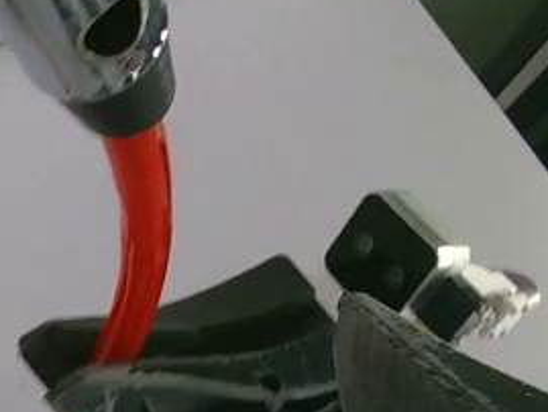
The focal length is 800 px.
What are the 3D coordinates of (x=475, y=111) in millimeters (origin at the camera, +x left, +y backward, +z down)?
(-215, -924, -103)

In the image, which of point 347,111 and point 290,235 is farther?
point 347,111

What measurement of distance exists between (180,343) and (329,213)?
0.60 meters

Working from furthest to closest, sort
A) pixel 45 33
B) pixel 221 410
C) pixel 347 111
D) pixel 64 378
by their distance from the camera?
pixel 347 111
pixel 221 410
pixel 64 378
pixel 45 33

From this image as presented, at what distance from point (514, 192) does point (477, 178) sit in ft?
0.13

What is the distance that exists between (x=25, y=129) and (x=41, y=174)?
5.5cm

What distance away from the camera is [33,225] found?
2.619 feet

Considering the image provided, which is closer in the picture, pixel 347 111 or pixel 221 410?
pixel 221 410

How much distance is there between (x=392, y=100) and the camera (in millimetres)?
911

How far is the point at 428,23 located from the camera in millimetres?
954

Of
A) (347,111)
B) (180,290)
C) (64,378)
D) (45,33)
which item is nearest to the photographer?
(45,33)

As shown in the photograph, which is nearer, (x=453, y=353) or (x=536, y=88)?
(x=453, y=353)

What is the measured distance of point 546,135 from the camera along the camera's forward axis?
2195mm

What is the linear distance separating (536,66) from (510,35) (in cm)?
12.3

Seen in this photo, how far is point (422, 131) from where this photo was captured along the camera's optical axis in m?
0.90

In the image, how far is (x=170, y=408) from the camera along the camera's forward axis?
0.25m

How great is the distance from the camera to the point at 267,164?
860mm

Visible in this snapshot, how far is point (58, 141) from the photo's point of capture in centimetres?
83.2

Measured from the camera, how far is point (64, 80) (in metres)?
0.12

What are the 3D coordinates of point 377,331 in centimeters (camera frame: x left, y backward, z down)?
(-1.5, -12.6, 1.9)

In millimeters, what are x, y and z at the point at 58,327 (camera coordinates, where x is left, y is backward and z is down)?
(61, -221, 35)

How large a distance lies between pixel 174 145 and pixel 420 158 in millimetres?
263

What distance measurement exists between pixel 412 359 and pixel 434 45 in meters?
0.87
